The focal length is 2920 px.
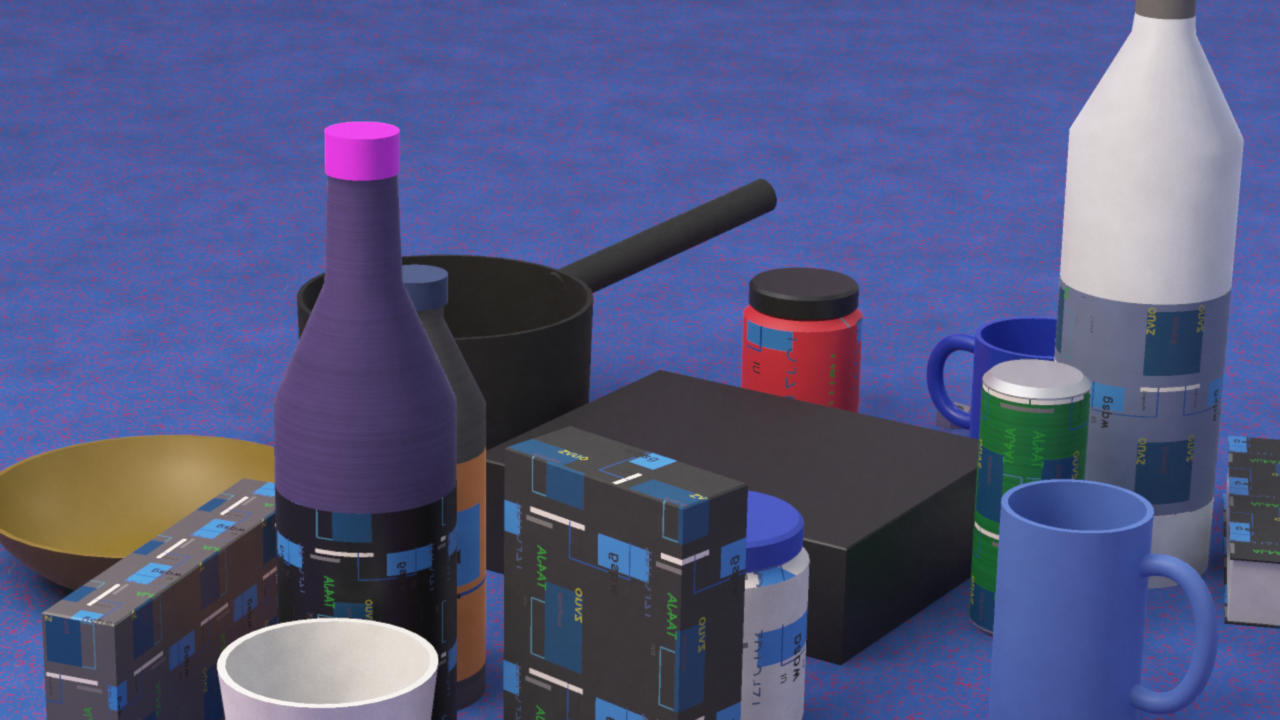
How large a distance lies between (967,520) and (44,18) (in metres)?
1.620

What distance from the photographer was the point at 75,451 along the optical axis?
1570mm

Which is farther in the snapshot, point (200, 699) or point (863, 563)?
point (863, 563)

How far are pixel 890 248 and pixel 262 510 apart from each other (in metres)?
0.875

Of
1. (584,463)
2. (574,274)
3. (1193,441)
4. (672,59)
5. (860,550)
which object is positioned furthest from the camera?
(672,59)

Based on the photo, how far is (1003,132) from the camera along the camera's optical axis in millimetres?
2495

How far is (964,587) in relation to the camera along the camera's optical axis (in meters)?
1.519

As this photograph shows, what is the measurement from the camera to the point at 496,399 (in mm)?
1613

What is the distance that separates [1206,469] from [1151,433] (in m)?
0.045

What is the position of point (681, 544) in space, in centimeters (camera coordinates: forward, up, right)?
(113.0, -7.1, 1.6)

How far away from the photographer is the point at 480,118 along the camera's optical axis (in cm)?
250.8

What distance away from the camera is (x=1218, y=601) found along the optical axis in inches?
59.35

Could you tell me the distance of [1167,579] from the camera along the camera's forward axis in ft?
4.999

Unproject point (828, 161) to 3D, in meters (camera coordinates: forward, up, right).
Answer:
(2.386, 0.162, 0.154)

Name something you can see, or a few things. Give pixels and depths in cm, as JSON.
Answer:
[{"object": "jar", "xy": [803, 337], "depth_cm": 168.5}]

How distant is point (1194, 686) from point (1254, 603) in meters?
0.183

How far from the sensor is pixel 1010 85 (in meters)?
2.672
